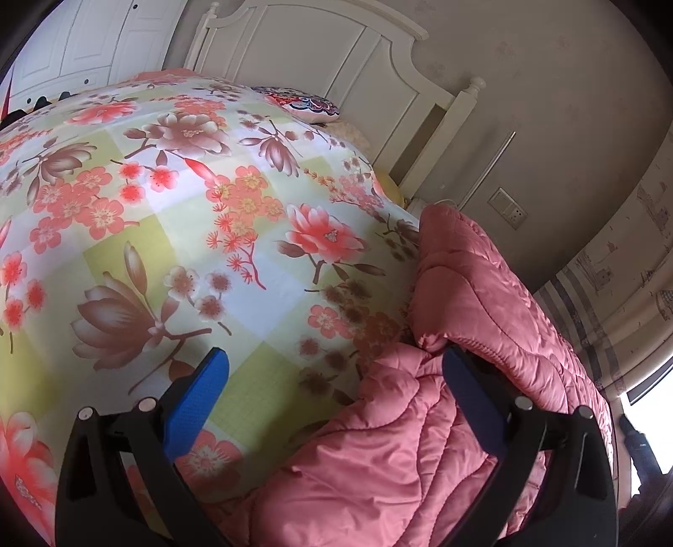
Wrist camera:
[request] which one closer to camera, the wall socket near (507, 208) or the surface at (558, 279)?
[reply] surface at (558, 279)
[request] quick check: the patterned pillow near (303, 103) or the white headboard near (337, 55) closer to cam?
[reply] patterned pillow
[request] Give the 3D distance separating the surface at (193, 240) and the surface at (353, 126). (Unit: mm) Number only.
[reply] 943
